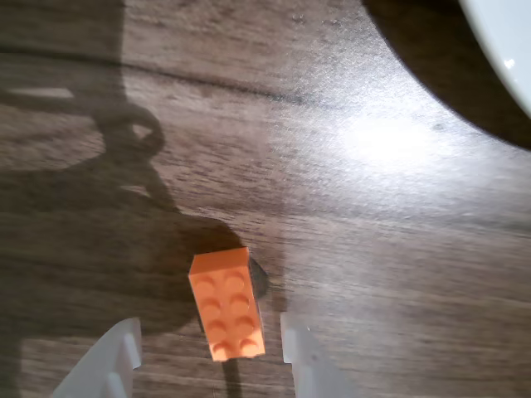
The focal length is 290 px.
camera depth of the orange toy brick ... 88 mm
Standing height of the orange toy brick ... 22 mm
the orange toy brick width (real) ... 18 mm
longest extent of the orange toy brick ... 34 mm
